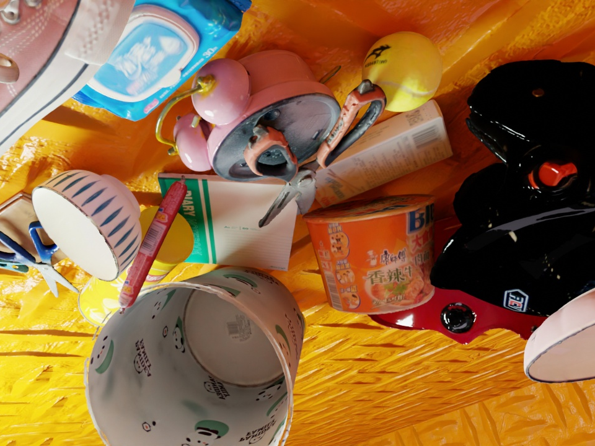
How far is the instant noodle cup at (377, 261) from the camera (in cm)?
65.2
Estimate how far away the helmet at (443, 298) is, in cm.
76.8
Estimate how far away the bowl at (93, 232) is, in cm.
56.4
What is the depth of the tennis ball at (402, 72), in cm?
47.6
